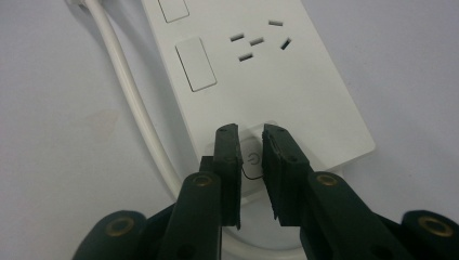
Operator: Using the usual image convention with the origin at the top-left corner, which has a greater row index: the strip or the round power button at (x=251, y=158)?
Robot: the round power button
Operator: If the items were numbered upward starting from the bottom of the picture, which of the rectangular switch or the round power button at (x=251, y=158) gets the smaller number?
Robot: the round power button
